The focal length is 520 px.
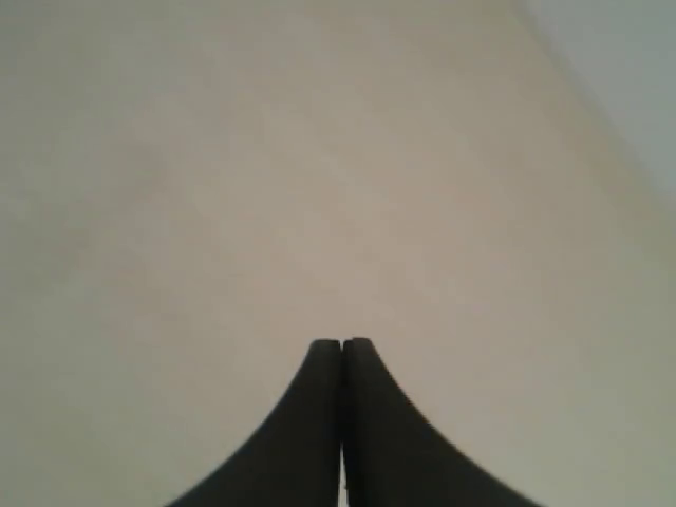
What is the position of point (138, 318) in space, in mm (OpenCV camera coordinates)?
(-101, 43, 268)

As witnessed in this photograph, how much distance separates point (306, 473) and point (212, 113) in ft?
0.843

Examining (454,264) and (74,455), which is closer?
(74,455)

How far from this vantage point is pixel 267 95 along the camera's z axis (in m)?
0.312

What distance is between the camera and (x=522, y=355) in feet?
1.189

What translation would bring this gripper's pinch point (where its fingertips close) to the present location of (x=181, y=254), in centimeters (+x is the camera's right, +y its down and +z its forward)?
(-8.4, -2.3, 16.0)

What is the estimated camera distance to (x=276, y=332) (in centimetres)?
29.6

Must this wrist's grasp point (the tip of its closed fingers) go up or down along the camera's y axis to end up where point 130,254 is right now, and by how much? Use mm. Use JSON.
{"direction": "up", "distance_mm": 23}

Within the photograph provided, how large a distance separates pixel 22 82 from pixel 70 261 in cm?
8.9

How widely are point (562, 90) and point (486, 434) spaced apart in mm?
266

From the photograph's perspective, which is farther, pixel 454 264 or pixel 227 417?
pixel 454 264

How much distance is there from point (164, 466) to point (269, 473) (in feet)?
0.756

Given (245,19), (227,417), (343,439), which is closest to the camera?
(343,439)

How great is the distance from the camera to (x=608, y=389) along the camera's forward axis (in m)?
0.388

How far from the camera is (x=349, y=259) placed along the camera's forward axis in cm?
32.1

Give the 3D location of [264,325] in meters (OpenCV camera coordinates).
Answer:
(-0.040, 0.052, 0.294)

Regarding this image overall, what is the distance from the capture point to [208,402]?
277 mm

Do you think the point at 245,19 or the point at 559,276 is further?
the point at 559,276

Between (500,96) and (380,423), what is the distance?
0.363 meters

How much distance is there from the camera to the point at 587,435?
371 millimetres

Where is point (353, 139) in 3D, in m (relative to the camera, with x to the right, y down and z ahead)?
(0.011, -0.060, 0.334)

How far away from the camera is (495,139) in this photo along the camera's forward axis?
0.388 metres

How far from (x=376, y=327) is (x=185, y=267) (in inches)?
4.75

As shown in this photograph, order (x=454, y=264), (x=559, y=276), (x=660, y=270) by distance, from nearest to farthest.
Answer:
1. (x=454, y=264)
2. (x=559, y=276)
3. (x=660, y=270)

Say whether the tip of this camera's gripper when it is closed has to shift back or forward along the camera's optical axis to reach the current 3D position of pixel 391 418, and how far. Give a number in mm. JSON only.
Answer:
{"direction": "back", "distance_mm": 38}

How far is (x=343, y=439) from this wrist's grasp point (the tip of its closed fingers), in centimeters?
1.8

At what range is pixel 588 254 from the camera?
0.408m
